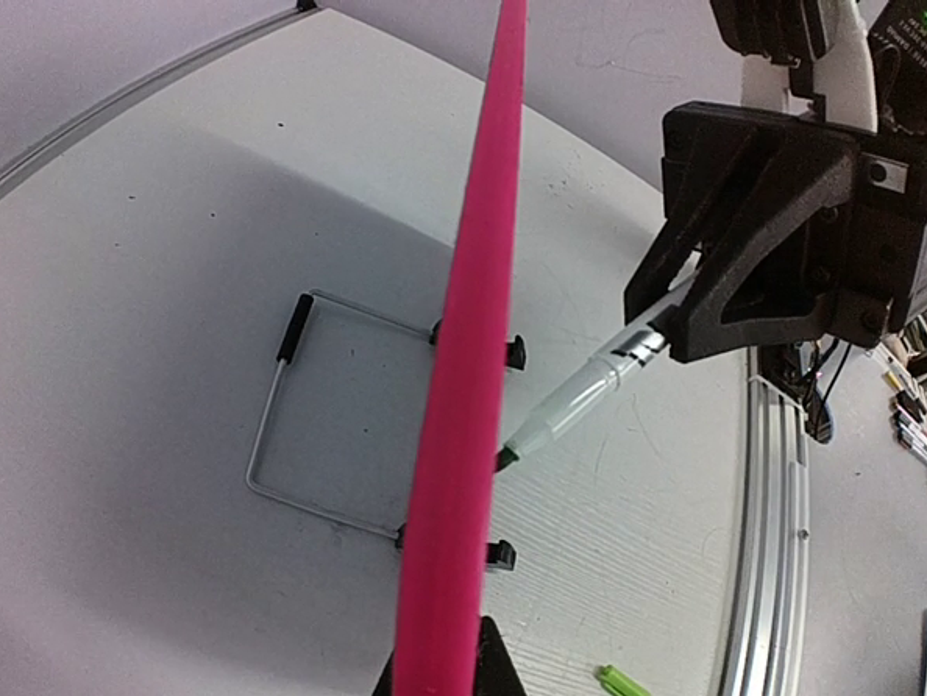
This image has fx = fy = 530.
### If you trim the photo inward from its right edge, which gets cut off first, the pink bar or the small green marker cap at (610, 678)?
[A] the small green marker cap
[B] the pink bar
[A] the small green marker cap

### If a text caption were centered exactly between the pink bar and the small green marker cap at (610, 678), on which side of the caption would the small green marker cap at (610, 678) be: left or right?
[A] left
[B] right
[B] right

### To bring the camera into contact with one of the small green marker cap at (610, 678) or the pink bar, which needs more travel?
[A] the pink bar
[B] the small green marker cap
[B] the small green marker cap

